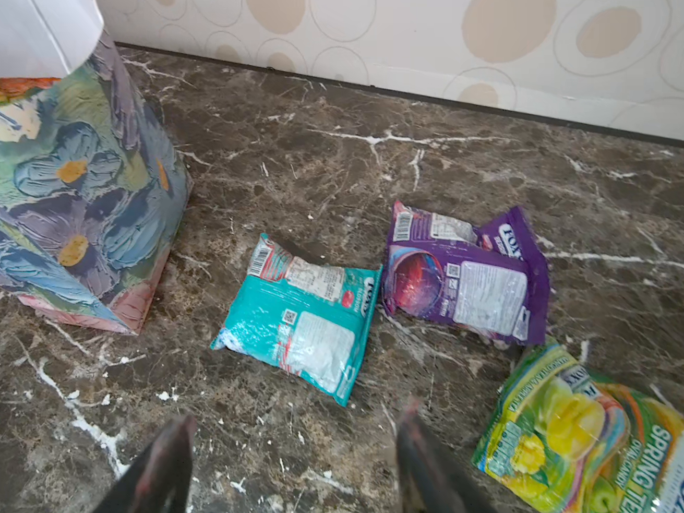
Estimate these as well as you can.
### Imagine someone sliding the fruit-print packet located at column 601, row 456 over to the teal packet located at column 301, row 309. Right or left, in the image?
left

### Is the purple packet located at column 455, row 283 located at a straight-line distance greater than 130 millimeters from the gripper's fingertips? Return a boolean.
true

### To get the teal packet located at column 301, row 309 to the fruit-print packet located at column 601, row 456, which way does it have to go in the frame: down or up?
down

